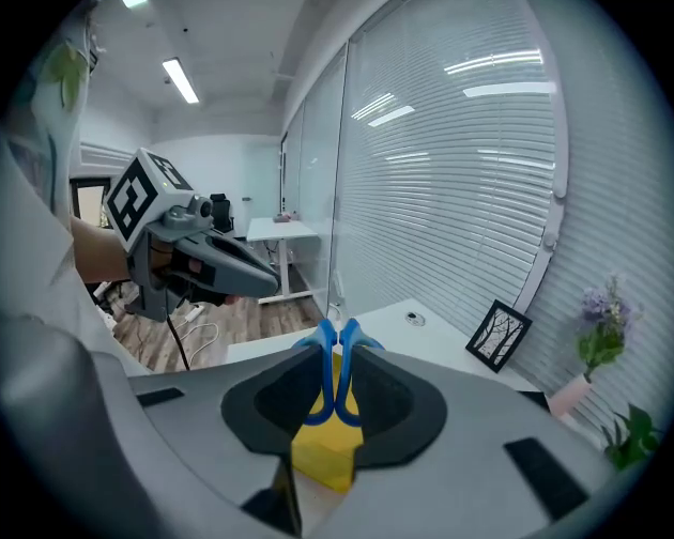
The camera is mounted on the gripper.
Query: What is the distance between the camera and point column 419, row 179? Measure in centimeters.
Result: 51.2cm
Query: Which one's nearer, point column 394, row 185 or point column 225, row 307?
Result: Point column 394, row 185
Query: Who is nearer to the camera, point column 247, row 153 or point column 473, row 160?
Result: Point column 473, row 160
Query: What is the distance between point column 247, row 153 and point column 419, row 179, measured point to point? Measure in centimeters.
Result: 400.0cm
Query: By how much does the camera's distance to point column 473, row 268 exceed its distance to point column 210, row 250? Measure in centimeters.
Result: 27.0cm
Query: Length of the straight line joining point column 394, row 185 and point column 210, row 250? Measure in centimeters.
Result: 71.2cm
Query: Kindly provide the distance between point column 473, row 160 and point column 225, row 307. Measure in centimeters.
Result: 212.2cm
